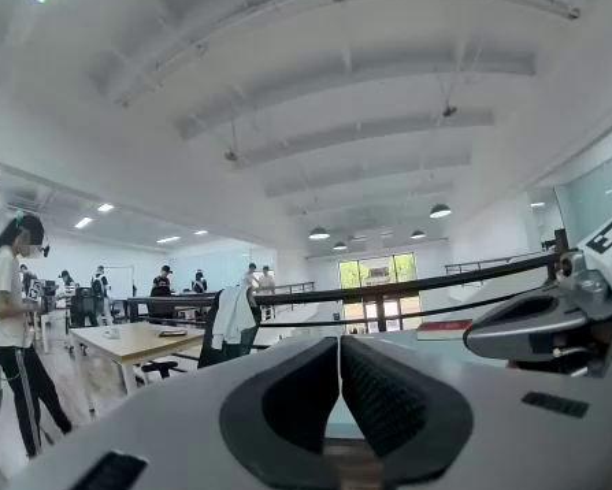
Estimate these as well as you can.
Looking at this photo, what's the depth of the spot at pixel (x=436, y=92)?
The spot at pixel (x=436, y=92) lies at roughly 255.0 centimetres from the camera.
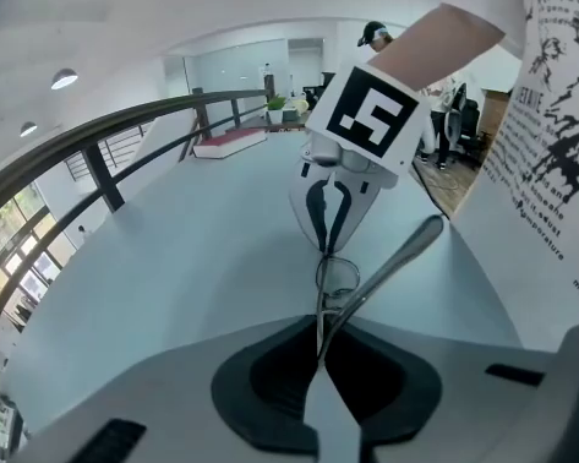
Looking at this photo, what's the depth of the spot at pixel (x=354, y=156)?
The spot at pixel (x=354, y=156) lies at roughly 15.3 centimetres from the camera.
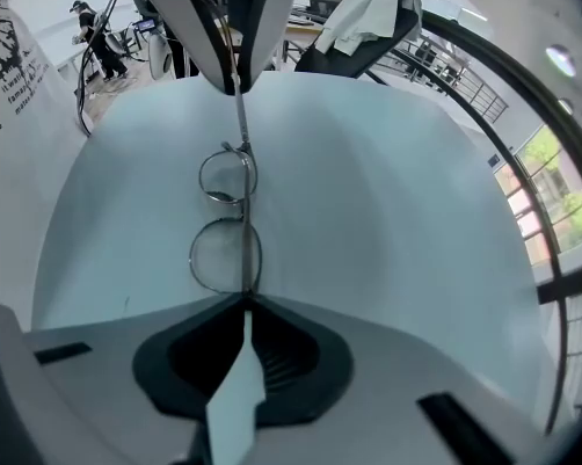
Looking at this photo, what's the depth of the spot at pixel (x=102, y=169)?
The spot at pixel (x=102, y=169) lies at roughly 12.3 centimetres from the camera.
